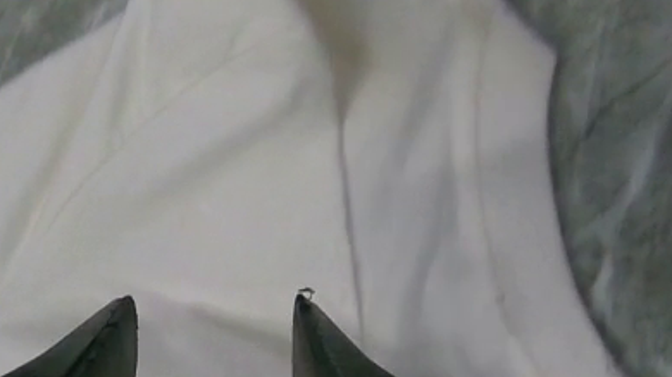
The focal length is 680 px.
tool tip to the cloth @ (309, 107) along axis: 10 centimetres.
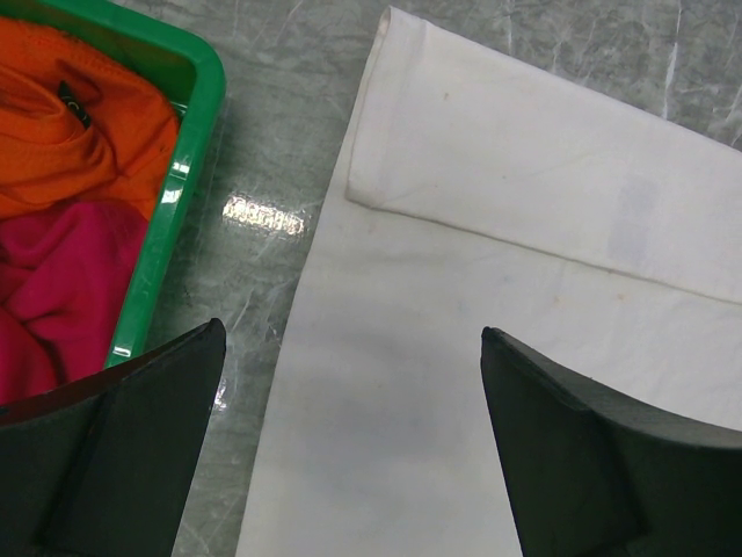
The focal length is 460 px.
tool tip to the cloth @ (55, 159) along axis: 9 centimetres.
